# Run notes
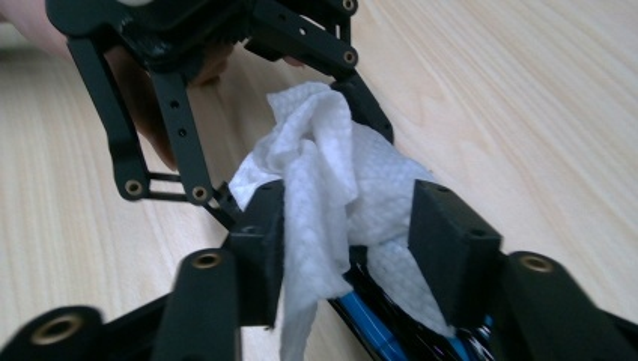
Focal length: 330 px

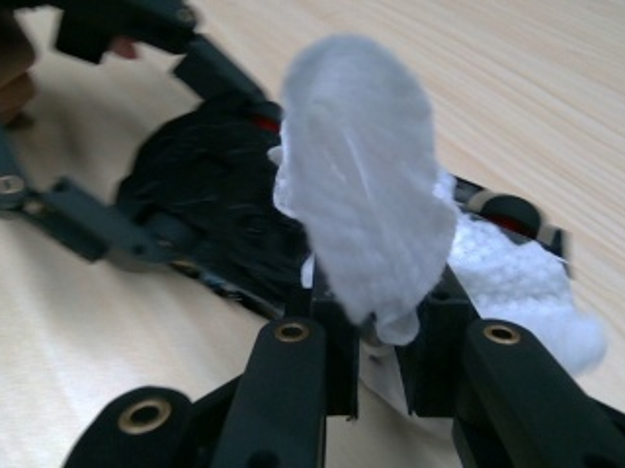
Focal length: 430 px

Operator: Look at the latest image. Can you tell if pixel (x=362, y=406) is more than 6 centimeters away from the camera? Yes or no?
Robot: yes
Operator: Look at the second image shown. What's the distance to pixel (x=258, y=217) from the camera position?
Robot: 11.9 centimeters
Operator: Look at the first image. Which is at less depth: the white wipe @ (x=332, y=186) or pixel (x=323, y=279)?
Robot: pixel (x=323, y=279)
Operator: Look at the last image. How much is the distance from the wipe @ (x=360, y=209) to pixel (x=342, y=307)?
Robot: 2.0 centimeters
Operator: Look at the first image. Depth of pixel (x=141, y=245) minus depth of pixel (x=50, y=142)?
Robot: -2.8 centimeters
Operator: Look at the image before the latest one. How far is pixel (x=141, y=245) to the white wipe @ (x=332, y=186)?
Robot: 12.0 centimeters
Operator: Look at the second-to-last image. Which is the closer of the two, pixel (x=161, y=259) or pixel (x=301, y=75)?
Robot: pixel (x=161, y=259)
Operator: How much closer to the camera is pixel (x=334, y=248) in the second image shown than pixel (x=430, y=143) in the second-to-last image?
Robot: 9.6 centimeters
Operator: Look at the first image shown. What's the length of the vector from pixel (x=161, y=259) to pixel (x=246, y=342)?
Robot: 5.8 centimeters
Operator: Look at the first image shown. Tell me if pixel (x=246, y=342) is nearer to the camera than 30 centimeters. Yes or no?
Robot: yes
